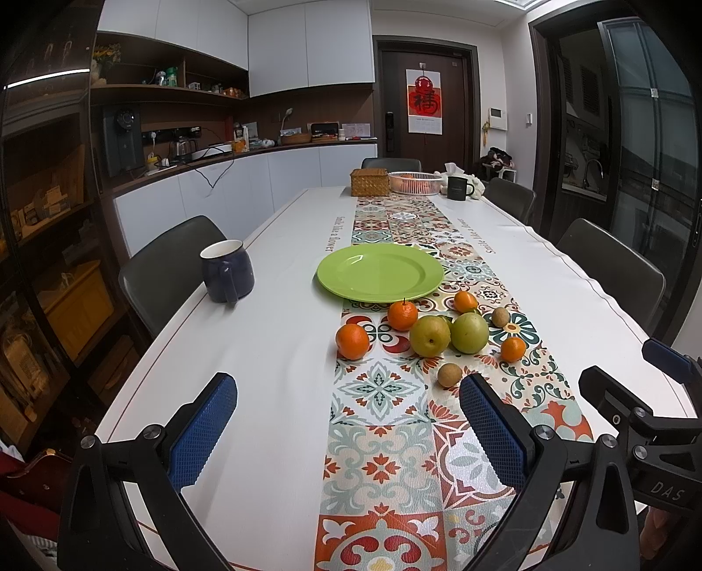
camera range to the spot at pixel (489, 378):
10.9in.
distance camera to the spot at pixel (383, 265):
20.2in.
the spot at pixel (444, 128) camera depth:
83.9in.
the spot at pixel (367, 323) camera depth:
14.8in.
